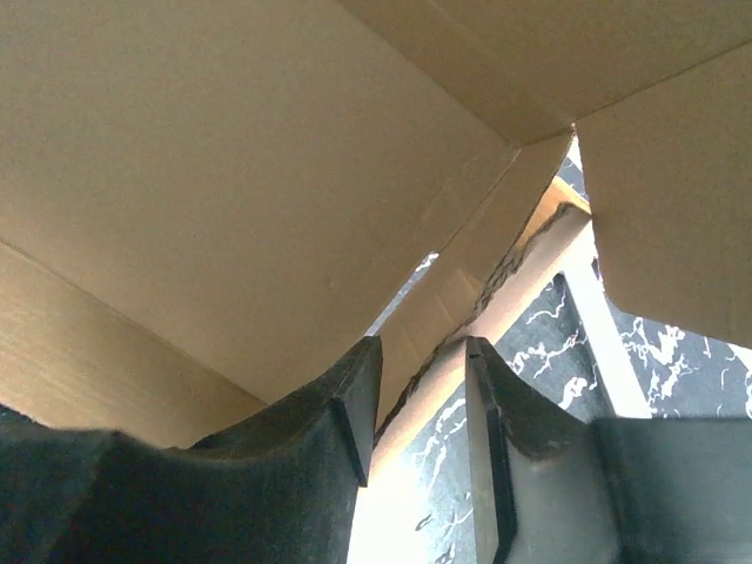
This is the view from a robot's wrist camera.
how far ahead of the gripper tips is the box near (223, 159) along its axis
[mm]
Around 104 mm forward.
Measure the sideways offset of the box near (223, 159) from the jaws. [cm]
Should be 8.9 cm to the left.
